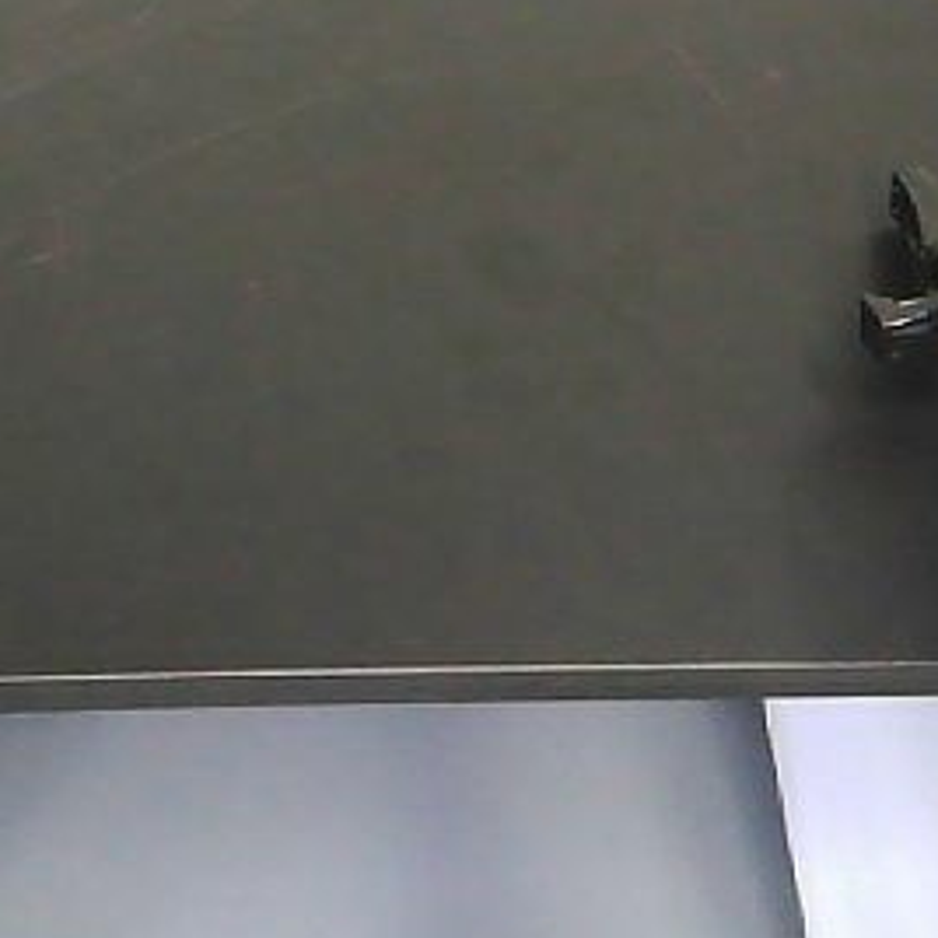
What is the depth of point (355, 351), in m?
0.64
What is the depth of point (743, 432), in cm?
61.2
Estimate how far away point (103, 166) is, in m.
0.70
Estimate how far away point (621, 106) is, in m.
0.72
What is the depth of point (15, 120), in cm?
71.3
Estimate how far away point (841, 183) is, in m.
0.69
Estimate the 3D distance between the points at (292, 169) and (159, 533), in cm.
17.3
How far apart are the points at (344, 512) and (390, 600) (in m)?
0.04
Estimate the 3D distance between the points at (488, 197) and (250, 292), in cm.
10.5
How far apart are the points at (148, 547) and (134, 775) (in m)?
0.82
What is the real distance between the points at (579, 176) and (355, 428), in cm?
15.1
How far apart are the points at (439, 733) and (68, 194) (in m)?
0.79
